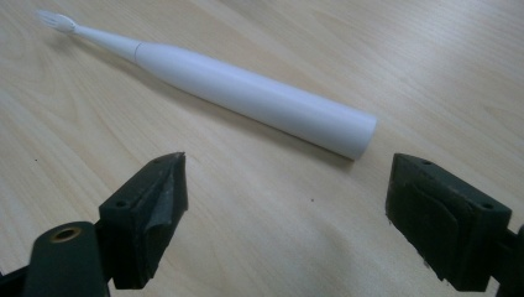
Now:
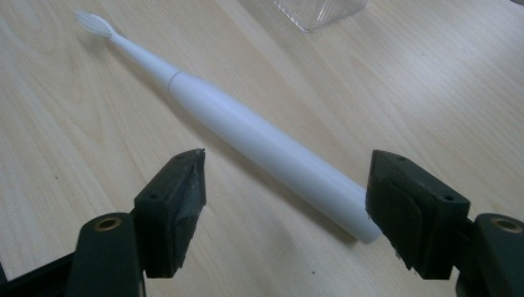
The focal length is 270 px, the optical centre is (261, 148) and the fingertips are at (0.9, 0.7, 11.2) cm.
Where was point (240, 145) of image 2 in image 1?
[213, 93]
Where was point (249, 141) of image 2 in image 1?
[220, 86]
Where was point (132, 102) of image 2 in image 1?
[104, 83]
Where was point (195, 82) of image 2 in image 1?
[159, 47]
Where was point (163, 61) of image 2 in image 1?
[126, 38]
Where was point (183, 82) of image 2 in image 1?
[147, 50]
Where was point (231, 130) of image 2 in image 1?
[201, 80]
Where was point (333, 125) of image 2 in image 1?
[307, 69]
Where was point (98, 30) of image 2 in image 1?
[60, 23]
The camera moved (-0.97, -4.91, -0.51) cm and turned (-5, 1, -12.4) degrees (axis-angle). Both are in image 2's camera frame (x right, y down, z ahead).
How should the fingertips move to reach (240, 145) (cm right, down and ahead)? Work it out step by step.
Same point in image 1: (213, 93)
Lens distortion: small
Corrected for the turn = (213, 93) rotated by (5, -1, 12.4) degrees = (223, 58)
Parallax in y = 58 - 145 = -87 px
Pixels from centre = 58 - 148 = -90 px
Depth = (focal length × move down - pixels from centre × move ahead) / parallax = (270 × (-4.91) - (-90) × (-0.51)) / (-87) = (-1325.7 - 45.9) / (-87) = -1371.6 / (-87) = 15.8 cm
Right of the camera = (x - centre x) × depth / focal length = (240 - 261) × 15.8 / 270 = -1.2 cm
Down from the camera = (y - centre y) × depth / focal length = (145 - 148) × 15.8 / 270 = -0.2 cm
From the fingertips = (right, down, depth) - fingertips = (-1.2, -0.2, 15.8) - (0.9, 0.7, 11.2) = (-2.1, -0.9, 4.6) cm
Between the fingers? no
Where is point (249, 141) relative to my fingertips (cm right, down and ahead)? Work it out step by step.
Same point in image 1: (220, 86)
Lens distortion: small
Corrected for the turn = (220, 86) rotated by (5, -1, 12.4) degrees = (231, 52)
Parallax in y = 52 - 141 = -89 px
Pixels from centre = 52 - 148 = -96 px
Depth = (focal length × move down - pixels from centre × move ahead) / parallax = (270 × (-4.91) - (-96) × (-0.51)) / (-89) = (-1325.7 - 48.96) / (-89) = -1374.66 / (-89) = 15.4 cm
Right of the camera = (x - centre x) × depth / focal length = (249 - 261) × 15.4 / 270 = -0.7 cm
Down from the camera = (y - centre y) × depth / focal length = (141 - 148) × 15.4 / 270 = -0.4 cm
From the fingertips = (right, down, depth) - fingertips = (-0.7, -0.4, 15.4) - (0.9, 0.7, 11.2) = (-1.6, -1.1, 4.2) cm
Between the fingers? no
